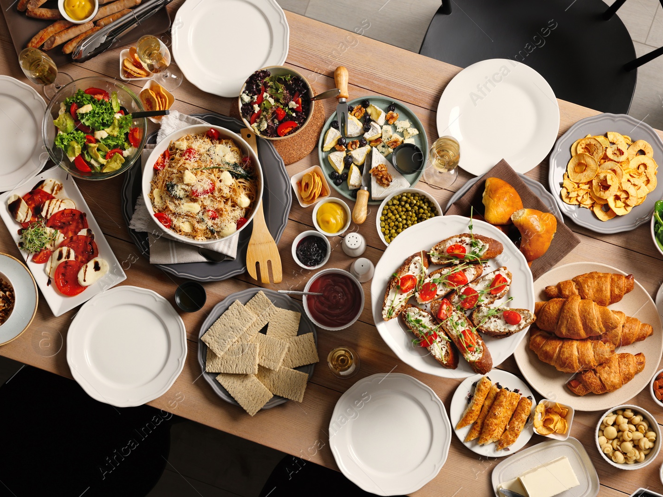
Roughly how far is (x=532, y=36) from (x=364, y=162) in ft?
4.79

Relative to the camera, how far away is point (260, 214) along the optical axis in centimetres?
219

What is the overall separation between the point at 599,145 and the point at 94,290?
2.75 meters

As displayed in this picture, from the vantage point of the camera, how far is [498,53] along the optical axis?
8.86ft

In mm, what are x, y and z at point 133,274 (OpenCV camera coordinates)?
(-1056, 137, 2261)

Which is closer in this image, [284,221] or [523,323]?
[523,323]

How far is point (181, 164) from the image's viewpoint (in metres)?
2.05

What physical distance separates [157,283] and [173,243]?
274 mm

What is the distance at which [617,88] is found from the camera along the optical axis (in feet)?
8.66

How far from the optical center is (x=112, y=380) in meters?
2.22

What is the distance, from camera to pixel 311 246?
2.25 meters

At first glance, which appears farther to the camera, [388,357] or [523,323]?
[388,357]

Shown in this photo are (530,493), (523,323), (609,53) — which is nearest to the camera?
(523,323)

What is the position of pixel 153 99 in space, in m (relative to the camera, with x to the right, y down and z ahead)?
(-0.94, -0.78, 2.23)

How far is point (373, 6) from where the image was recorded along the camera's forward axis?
3.87 metres

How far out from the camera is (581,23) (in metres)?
2.67

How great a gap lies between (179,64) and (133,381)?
1.68 metres

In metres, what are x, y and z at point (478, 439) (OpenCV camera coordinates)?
(0.75, 0.98, 2.18)

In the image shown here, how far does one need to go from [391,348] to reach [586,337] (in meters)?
1.12

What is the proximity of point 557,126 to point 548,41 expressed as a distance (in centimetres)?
79

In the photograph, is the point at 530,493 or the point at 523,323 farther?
the point at 530,493

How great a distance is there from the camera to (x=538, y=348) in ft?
7.13

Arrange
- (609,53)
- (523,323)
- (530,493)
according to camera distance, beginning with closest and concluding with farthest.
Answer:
(523,323), (530,493), (609,53)
